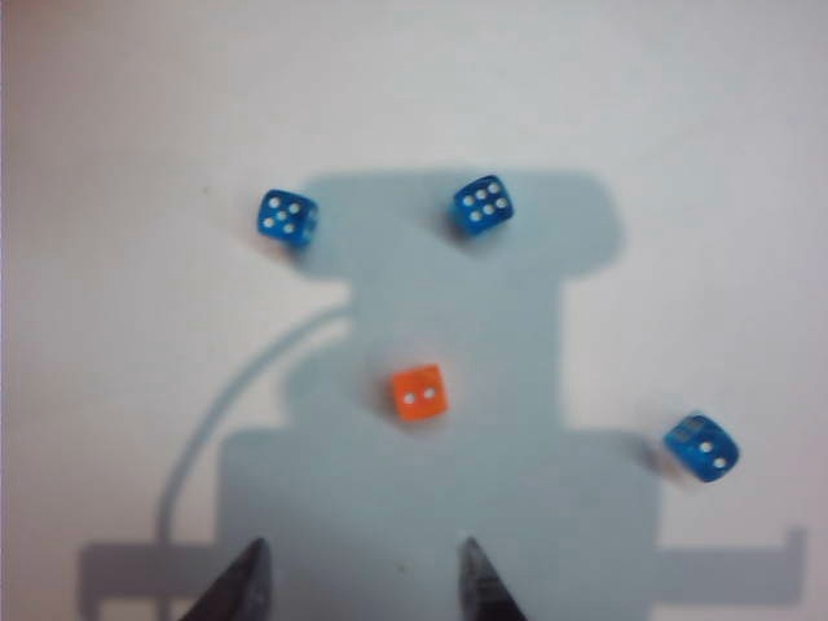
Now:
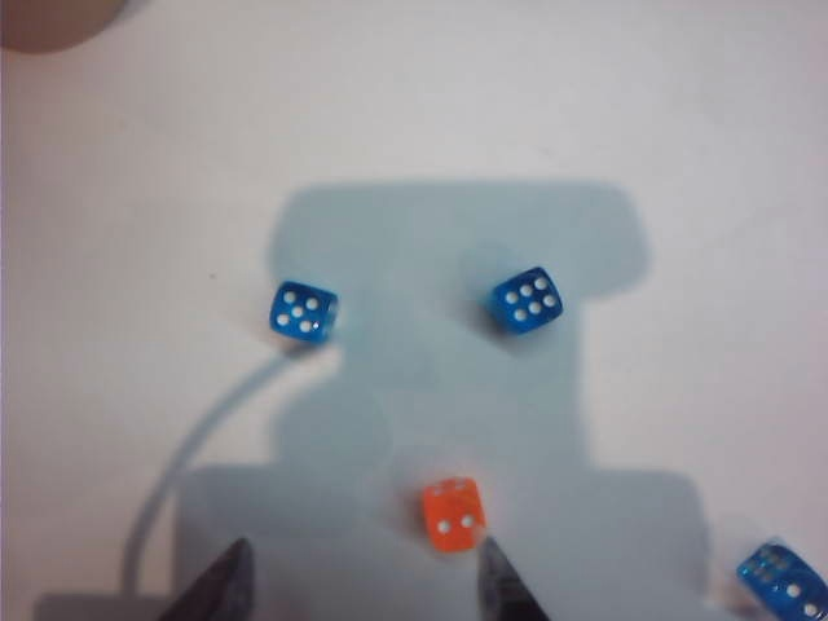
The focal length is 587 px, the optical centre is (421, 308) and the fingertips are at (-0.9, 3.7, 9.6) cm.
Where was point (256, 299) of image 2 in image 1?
[245, 207]
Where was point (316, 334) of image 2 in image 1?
[297, 236]
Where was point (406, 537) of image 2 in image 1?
[378, 415]
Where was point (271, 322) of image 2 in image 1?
[257, 226]
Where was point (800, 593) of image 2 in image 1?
[711, 448]
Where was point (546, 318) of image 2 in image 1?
[498, 219]
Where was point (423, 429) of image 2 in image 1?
[392, 321]
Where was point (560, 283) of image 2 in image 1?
[514, 193]
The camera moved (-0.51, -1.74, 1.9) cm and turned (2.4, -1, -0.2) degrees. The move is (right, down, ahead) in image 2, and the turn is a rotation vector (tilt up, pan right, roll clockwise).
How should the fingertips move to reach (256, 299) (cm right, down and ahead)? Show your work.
Match in image 1: (245, 207)
Lens distortion: small
With the camera's turn undone = (245, 207) rotated by (-2.4, 1, 0.2) degrees = (257, 232)
Parallax in y = 232 - 299 = -67 px
Pixels from centre = 232 - 308 = -76 px
Depth = (focal length * move down - pixels from centre * move ahead) / parallax = (587 * (-1.74) - (-76) * 1.9) / (-67) = (-1021.38 - (-144.4)) / (-67) = -876.98 / (-67) = 13.1 cm
Right of the camera = (x - centre x) * depth / focal length = (256 - 421) * 13.1 / 587 = -3.7 cm
Down from the camera = (y - centre y) * depth / focal length = (299 - 308) * 13.1 / 587 = -0.2 cm
From the fingertips = (right, down, depth) - fingertips = (-3.7, -0.2, 13.1) - (-0.9, 3.7, 9.6) = (-2.8, -3.9, 3.5) cm
Is that point where the fingertips would close? no
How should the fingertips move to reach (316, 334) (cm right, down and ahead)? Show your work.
Match in image 1: (297, 236)
Lens distortion: small
With the camera's turn undone = (297, 236) rotated by (-2.4, 1, 0.2) degrees = (308, 261)
Parallax in y = 261 - 334 = -73 px
Pixels from centre = 261 - 308 = -47 px
Depth = (focal length * move down - pixels from centre * move ahead) / parallax = (587 * (-1.74) - (-47) * 1.9) / (-73) = (-1021.38 - (-89.3)) / (-73) = -932.08 / (-73) = 12.8 cm
Right of the camera = (x - centre x) * depth / focal length = (316 - 421) * 12.8 / 587 = -2.3 cm
Down from the camera = (y - centre y) * depth / focal length = (334 - 308) * 12.8 / 587 = 0.6 cm
From the fingertips = (right, down, depth) - fingertips = (-2.3, 0.6, 12.8) - (-0.9, 3.7, 9.6) = (-1.4, -3.1, 3.2) cm
Is that point where the fingertips would close? no
